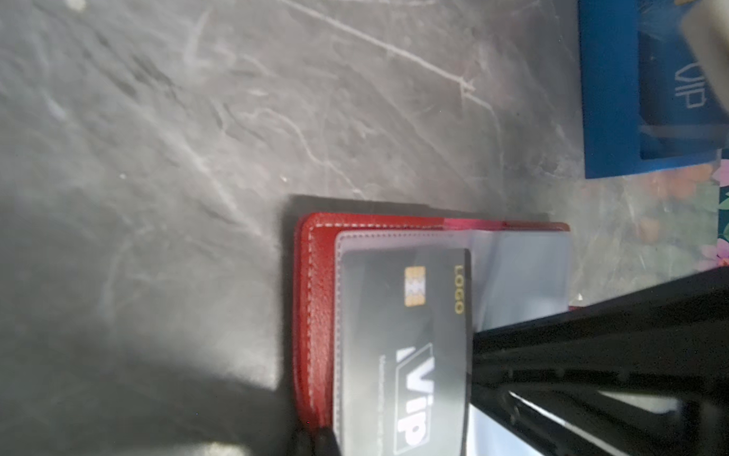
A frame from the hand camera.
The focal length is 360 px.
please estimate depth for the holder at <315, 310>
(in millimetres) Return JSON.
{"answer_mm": 88}
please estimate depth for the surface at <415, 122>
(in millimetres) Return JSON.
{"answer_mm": 125}
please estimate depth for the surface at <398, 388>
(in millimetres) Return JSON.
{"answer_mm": 104}
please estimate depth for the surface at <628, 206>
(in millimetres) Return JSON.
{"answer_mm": 279}
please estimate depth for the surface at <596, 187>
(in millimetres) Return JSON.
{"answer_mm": 238}
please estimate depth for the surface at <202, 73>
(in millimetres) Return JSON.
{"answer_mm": 77}
